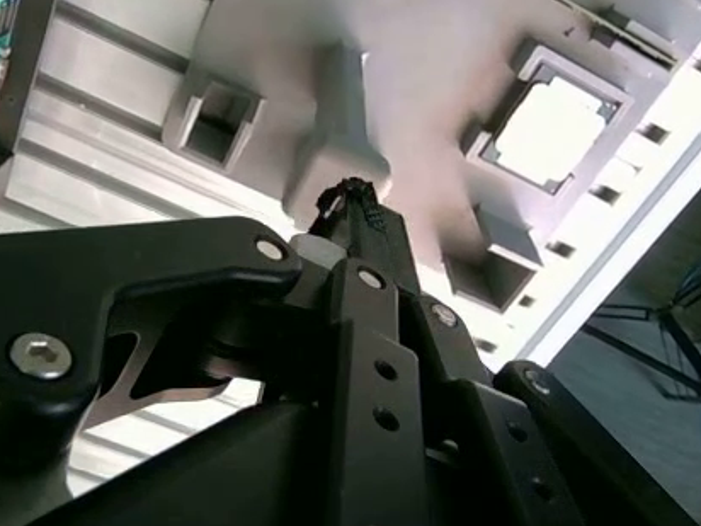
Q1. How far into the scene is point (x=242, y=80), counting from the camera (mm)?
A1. The depth is 339mm.

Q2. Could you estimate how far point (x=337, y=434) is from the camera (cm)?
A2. Estimated at 7.9cm.

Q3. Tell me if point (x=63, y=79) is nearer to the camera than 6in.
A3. Nope

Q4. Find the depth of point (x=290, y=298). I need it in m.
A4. Close to 0.114m.

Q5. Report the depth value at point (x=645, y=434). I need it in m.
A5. Maybe 1.635m.

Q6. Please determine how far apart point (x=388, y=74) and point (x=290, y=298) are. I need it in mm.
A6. I'd say 247mm.

